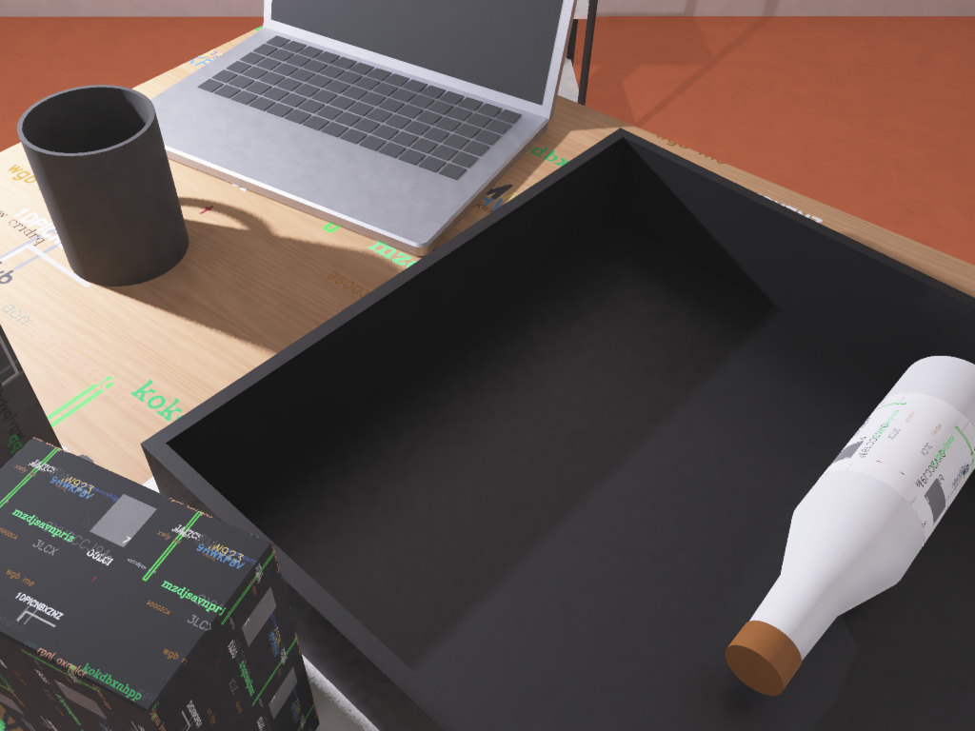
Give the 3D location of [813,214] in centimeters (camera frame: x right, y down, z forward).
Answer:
(25.8, -11.9, 71.9)

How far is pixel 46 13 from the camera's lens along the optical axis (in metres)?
2.644

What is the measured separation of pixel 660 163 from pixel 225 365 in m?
0.328

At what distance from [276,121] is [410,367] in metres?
0.301

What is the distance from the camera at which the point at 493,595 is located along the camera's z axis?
47.7 cm

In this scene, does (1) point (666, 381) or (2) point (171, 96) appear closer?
(1) point (666, 381)

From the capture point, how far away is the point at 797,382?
0.589 metres

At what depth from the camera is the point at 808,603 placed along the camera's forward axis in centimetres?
42.9

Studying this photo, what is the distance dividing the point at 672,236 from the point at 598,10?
7.574 ft

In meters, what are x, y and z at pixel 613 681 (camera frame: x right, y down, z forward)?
(0.062, 0.155, 0.447)

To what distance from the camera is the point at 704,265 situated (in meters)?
0.662

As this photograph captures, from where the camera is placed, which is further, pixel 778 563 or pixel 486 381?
pixel 486 381

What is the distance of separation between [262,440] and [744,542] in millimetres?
274

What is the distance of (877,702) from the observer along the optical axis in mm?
444

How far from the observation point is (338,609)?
390 mm

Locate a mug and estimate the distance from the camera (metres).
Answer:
(109, 187), 0.580 metres

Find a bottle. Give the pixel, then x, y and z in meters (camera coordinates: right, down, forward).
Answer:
[865,518], at (0.186, 0.075, 0.447)

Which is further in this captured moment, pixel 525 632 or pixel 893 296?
pixel 893 296

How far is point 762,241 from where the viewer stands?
0.615 metres
